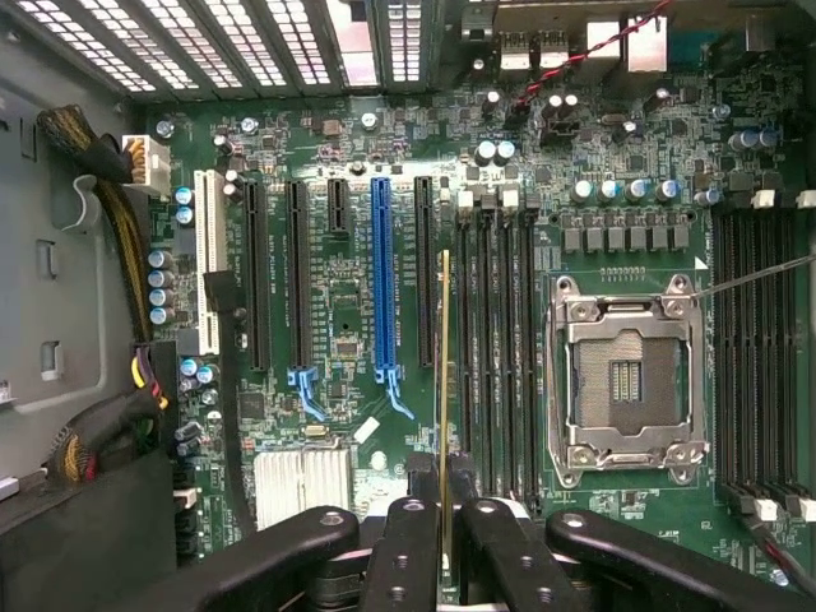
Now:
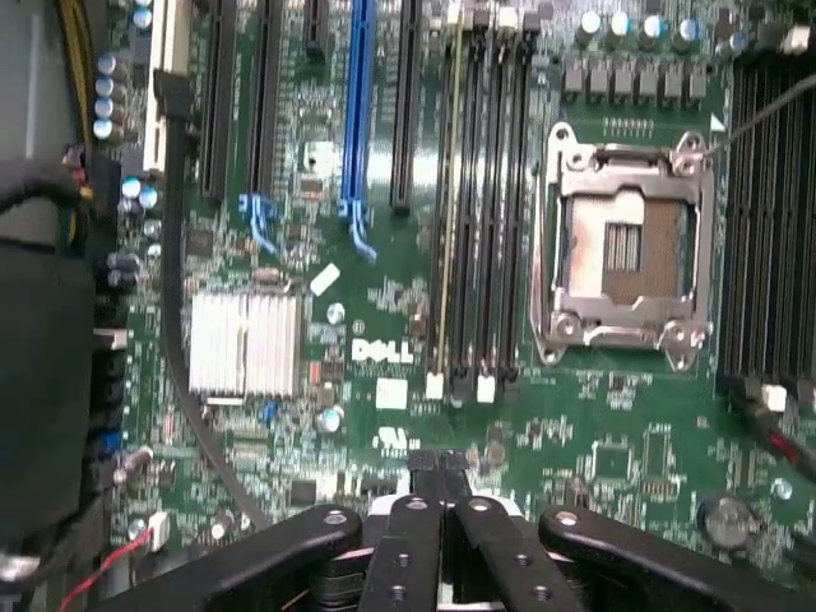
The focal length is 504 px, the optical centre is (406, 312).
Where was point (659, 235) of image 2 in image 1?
[657, 369]
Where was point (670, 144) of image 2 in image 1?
[660, 286]
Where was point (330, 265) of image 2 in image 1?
[370, 418]
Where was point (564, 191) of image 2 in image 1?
[571, 339]
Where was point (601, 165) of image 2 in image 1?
[601, 312]
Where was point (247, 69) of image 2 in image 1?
[280, 247]
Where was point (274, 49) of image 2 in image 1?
[304, 233]
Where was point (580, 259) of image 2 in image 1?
[589, 396]
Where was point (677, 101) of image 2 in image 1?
[664, 249]
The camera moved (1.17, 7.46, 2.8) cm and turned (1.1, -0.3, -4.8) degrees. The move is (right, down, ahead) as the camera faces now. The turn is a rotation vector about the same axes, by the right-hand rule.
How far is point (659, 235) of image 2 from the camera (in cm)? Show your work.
Match in image 1: (657, 369)
Lens distortion: small
Corrected for the turn = (657, 369) rotated by (-1.1, 0.3, 4.8) degrees = (655, 400)
Disparity in y = 400 - 235 = 165 px
Pixels from centre = 400 - 312 = 88 px
Depth = (focal length · move down - pixels from centre · move ahead) / disparity = (504 · 7.46 - 88 · 2.8) / 165 = (3759.84 - 246.4) / 165 = 3513.44 / 165 = 21.3 cm
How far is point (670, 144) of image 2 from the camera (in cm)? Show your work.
Match in image 1: (660, 286)
Lens distortion: small
Corrected for the turn = (660, 286) rotated by (-1.1, 0.3, 4.8) degrees = (664, 317)
Disparity in y = 317 - 144 = 173 px
Pixels from centre = 317 - 312 = 5 px
Depth = (focal length · move down - pixels from centre · move ahead) / disparity = (504 · 7.46 - 5 · 2.8) / 173 = (3759.84 - 14) / 173 = 3745.84 / 173 = 21.7 cm
